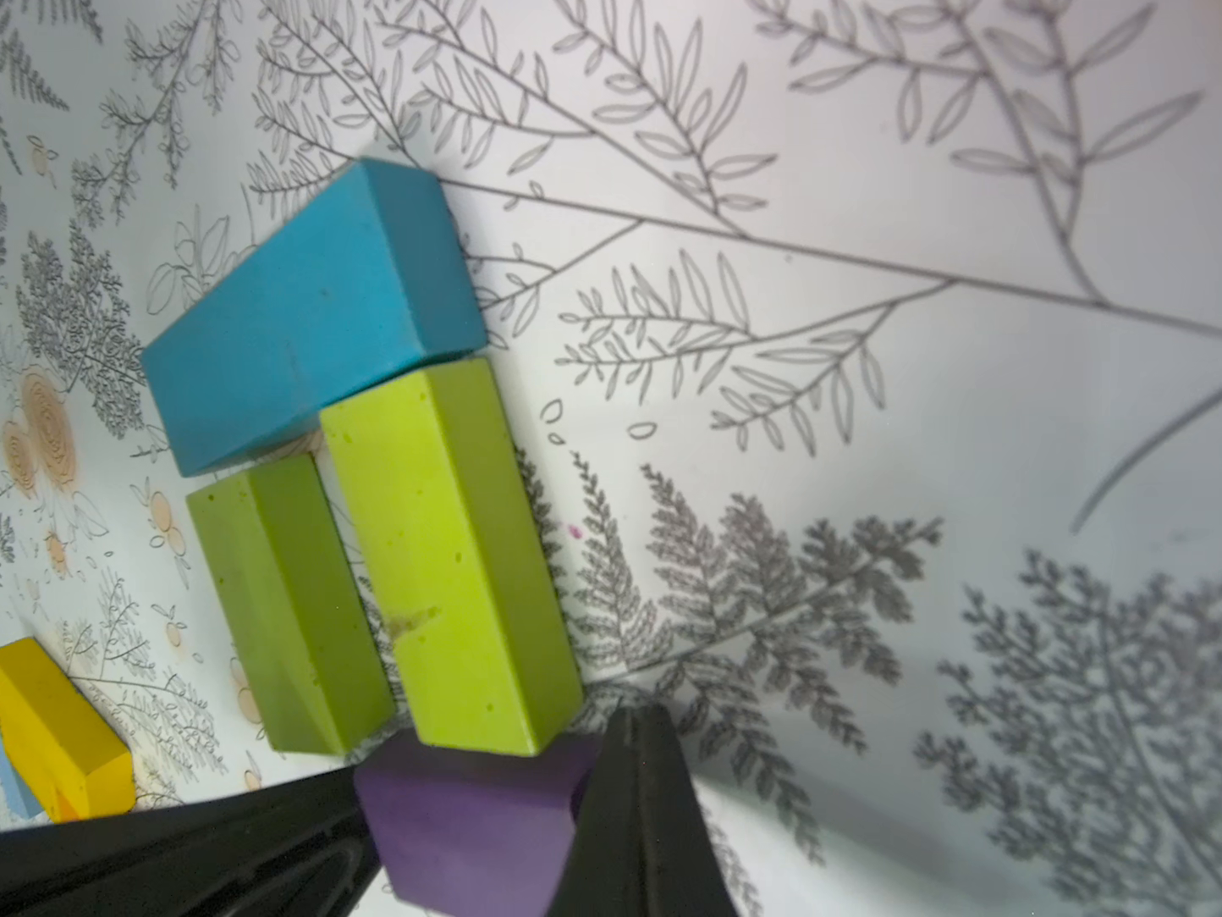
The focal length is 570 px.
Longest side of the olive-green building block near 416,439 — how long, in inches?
Roughly 2.3 inches.
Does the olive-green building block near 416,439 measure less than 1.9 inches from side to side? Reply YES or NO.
YES.
